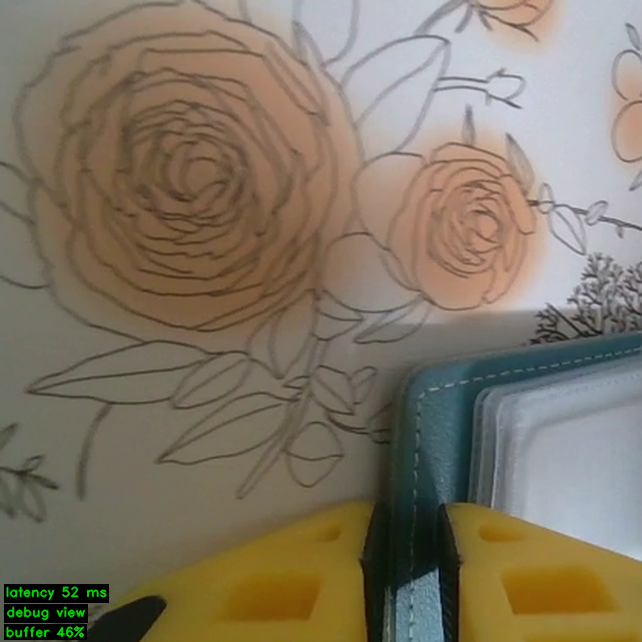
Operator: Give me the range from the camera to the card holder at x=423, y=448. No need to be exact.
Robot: ~9 centimeters
